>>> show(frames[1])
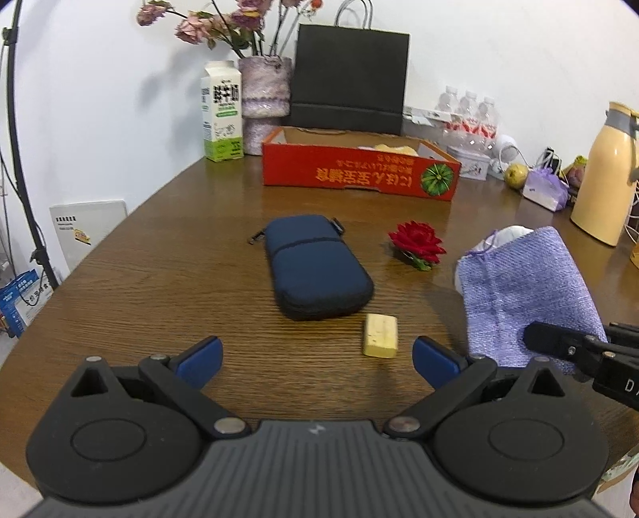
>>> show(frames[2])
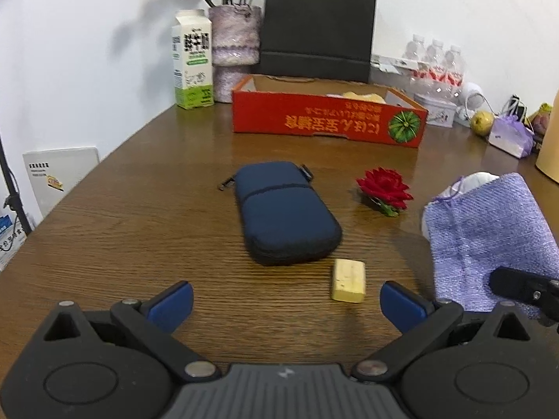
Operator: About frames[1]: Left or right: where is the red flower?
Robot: right
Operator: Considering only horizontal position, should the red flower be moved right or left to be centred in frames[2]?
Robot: left
